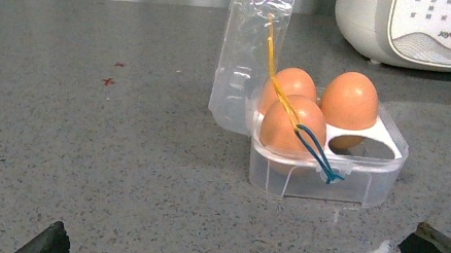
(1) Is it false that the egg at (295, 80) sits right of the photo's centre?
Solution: No
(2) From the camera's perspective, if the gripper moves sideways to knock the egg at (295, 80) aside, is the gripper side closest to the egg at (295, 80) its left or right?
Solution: Right
